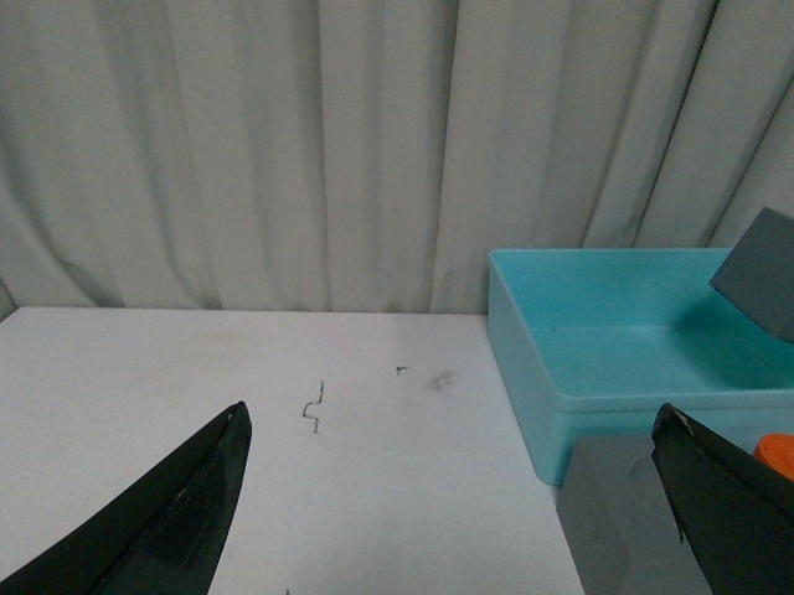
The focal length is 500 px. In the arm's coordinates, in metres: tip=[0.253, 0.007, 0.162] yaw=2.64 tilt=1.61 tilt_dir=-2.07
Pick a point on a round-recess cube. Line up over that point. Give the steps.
Round-recess cube: at (608, 508)
Going straight down, the gripper lands: below the picture
Gap right in the picture: about 0.123 m
Gap up in the picture: about 0.121 m
Picture right, in the arm's axes = (cos(yaw), sin(yaw)) = (cos(2.64), sin(2.64)) = (-0.877, 0.481)
Picture up, in the arm's axes = (-sin(yaw), cos(yaw)) = (-0.481, -0.877)
Move = gap right * picture right + gap up * picture up = 0.123 * (-0.877, 0.481) + 0.121 * (-0.481, -0.877) = (-0.166, -0.047) m
Target = tip + move = (0.253, 0.007) + (-0.166, -0.047) = (0.087, -0.040) m
Distance to move = sqrt((-0.166)^2 + (-0.047)^2) = 0.173 m
Lined up already (within 0.02 m)? 0.173 >= 0.02, so no
